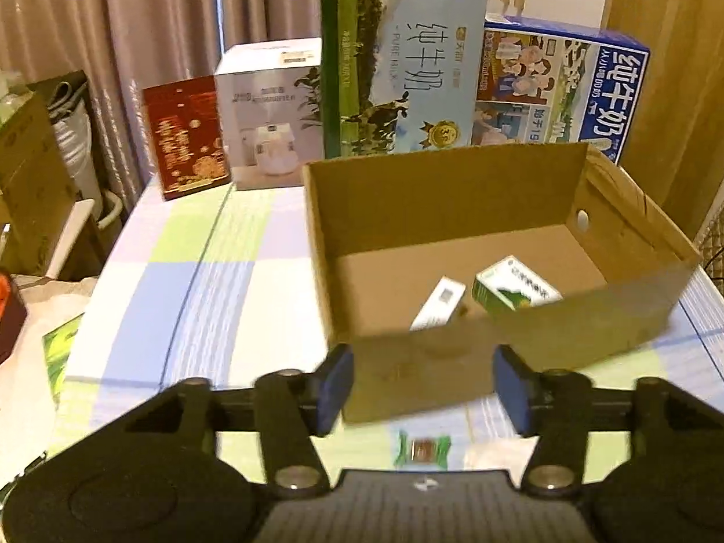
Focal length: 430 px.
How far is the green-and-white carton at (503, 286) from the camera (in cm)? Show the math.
Real size ≈ 7.3 cm
Endpoints: (473, 296), (538, 275)
Apparent size = √((538 - 473)² + (296 - 275)²) = 68 px
Distance from the camera = focal length · real size / apparent size = 430 · 7.3 / 68 = 46.2 cm
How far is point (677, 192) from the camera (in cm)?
93.3
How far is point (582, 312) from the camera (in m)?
0.319
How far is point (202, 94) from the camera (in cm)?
48.6
